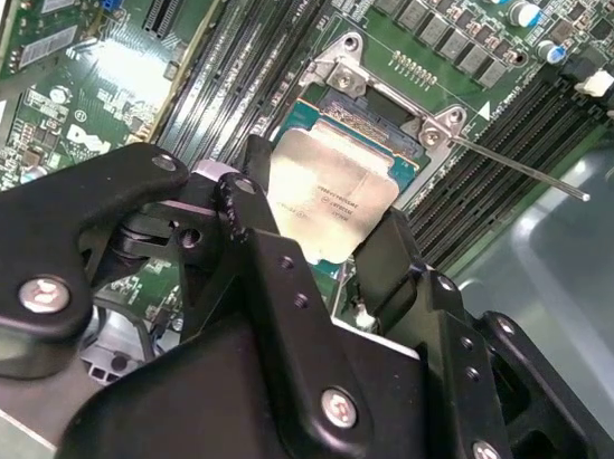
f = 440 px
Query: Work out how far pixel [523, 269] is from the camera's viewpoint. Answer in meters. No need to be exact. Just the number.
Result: 0.21
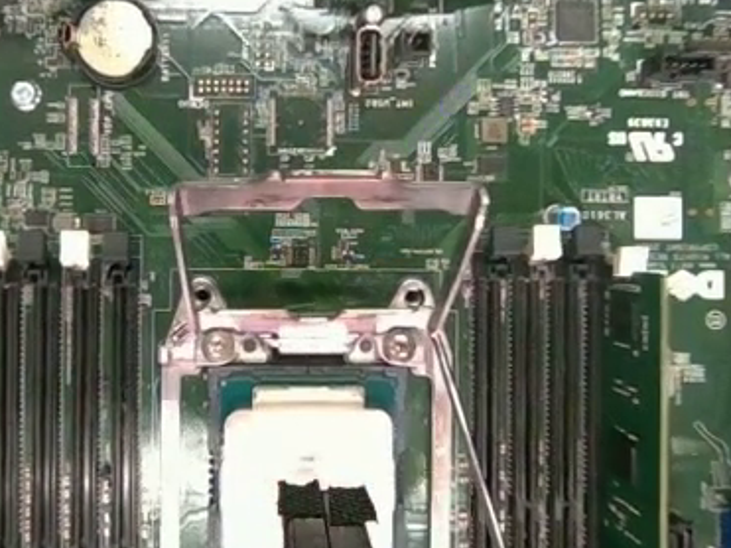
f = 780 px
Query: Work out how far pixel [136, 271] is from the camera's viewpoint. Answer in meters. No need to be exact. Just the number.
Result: 0.20
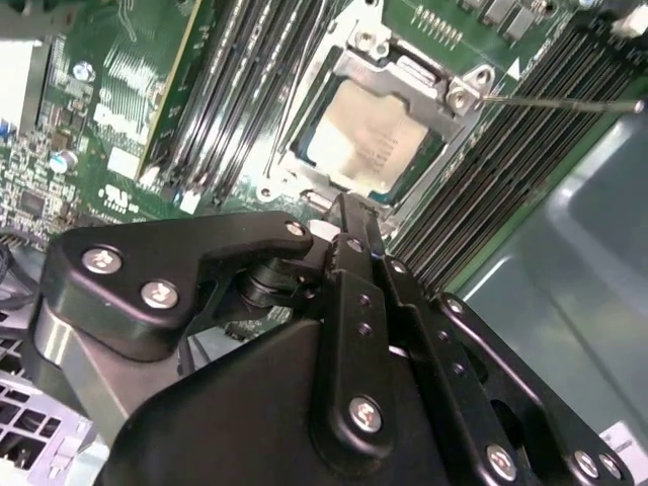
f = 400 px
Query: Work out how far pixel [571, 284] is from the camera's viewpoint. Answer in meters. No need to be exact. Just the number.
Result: 0.16
